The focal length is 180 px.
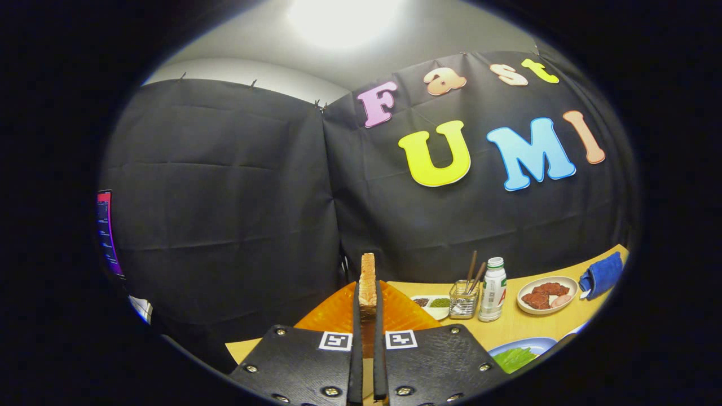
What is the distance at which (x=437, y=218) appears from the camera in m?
0.749

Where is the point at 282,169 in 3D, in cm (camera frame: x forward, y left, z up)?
(88.1, 44.2, 24.5)

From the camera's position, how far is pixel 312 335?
0.202 ft

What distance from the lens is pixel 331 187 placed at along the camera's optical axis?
1.124 metres

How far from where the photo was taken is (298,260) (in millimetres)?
816

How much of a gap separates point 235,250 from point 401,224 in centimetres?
75.7

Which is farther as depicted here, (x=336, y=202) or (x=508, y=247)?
(x=336, y=202)

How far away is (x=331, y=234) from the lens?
1004 mm

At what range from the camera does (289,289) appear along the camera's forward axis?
0.737 meters

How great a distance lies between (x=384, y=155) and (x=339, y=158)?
0.323m

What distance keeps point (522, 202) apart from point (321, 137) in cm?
122.6

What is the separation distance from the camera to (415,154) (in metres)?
0.827

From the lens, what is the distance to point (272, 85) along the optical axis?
45.78 inches

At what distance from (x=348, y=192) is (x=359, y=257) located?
42.5 cm

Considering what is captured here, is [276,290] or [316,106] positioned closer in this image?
[276,290]

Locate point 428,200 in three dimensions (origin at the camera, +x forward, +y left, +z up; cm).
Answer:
(78.0, -26.9, 4.9)

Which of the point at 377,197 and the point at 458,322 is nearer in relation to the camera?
the point at 458,322
